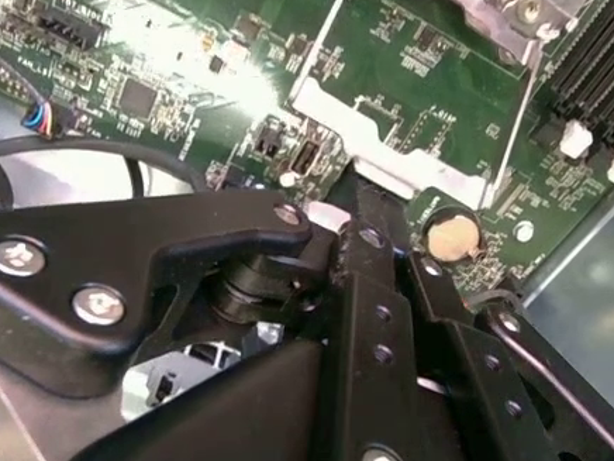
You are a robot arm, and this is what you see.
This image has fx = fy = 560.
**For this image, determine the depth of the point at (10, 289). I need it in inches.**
Roughly 2.6 inches.

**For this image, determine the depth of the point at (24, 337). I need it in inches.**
Roughly 2.6 inches.

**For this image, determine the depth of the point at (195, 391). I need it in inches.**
Roughly 2.8 inches.

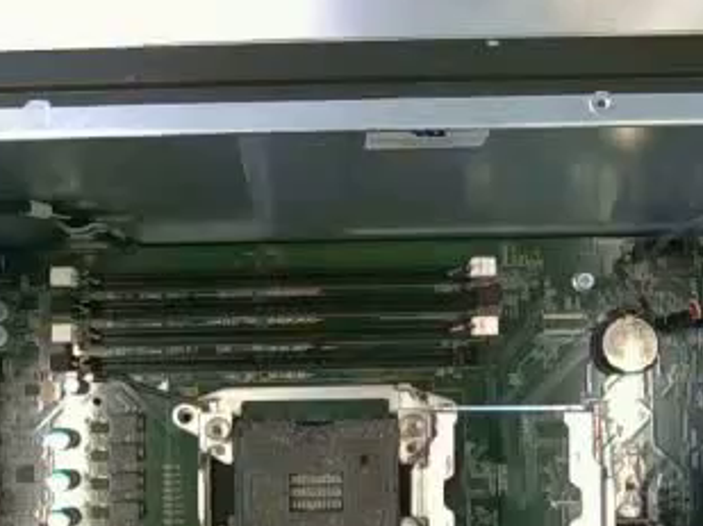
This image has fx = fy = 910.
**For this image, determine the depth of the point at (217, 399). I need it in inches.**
Roughly 12.6 inches.

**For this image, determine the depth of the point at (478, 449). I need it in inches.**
Roughly 12.8 inches.

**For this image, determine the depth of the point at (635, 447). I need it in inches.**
Roughly 12.9 inches.

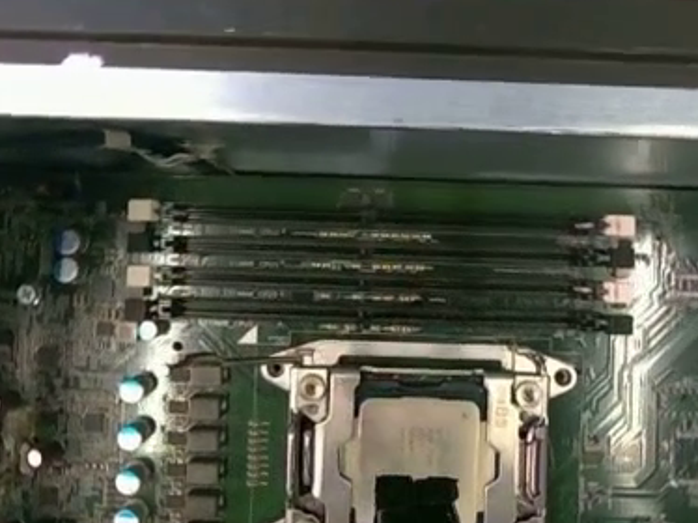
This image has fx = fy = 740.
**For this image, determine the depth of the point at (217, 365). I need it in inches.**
Roughly 9.5 inches.

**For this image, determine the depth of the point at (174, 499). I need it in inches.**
Roughly 9.6 inches.

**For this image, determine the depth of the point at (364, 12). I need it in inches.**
Roughly 3.7 inches.

